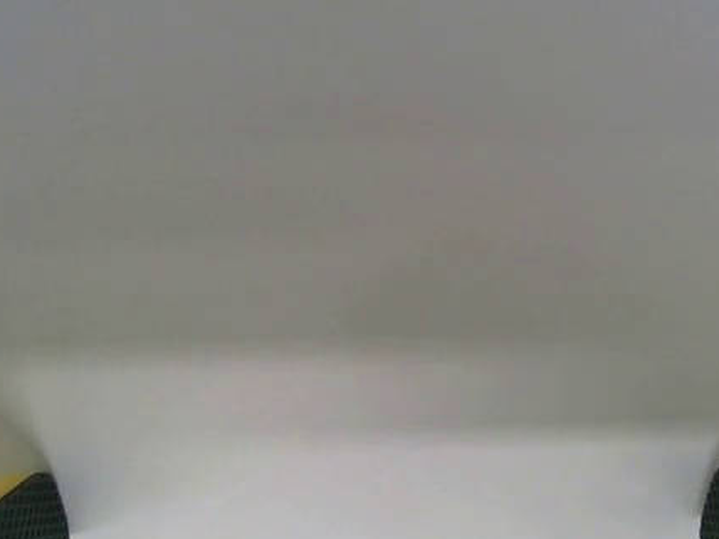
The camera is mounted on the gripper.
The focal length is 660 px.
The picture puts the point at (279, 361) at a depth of 8 centimetres.
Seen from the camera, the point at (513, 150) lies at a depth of 7 centimetres.
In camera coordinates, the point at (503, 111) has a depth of 7 centimetres.
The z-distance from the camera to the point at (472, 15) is 7 centimetres.
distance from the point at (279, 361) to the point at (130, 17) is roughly 4 centimetres
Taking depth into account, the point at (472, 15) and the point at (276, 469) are 6 centimetres apart.
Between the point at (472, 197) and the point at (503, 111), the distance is 1 centimetre.
